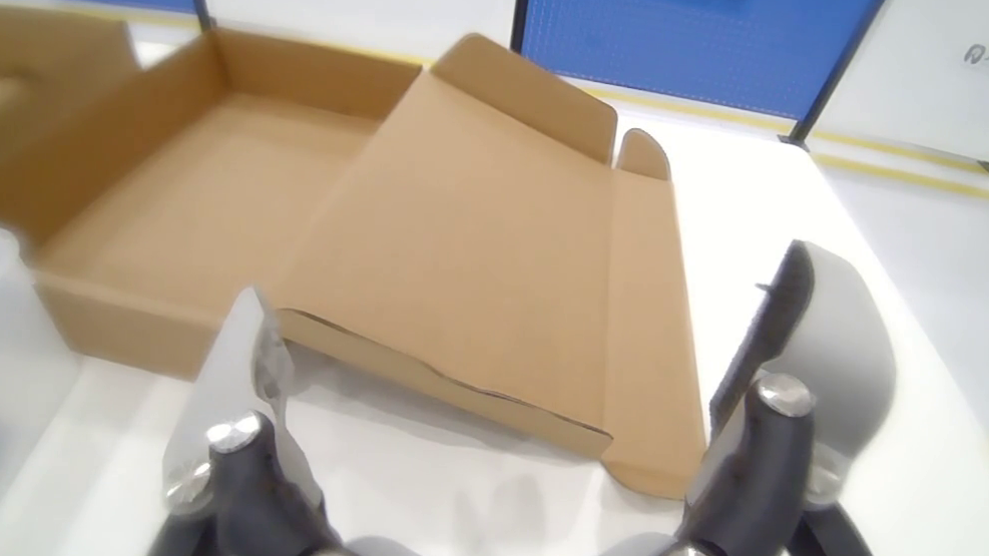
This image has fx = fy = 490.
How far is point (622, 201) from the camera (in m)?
0.45
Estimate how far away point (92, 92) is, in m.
0.42
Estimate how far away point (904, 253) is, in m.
1.96
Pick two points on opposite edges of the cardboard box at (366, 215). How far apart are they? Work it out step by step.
Actual size ≈ 48.1 cm
Edges: (47, 137), (686, 294)
Size in pixels = √((686 − 47)² + (294 − 137)²) = 658 px
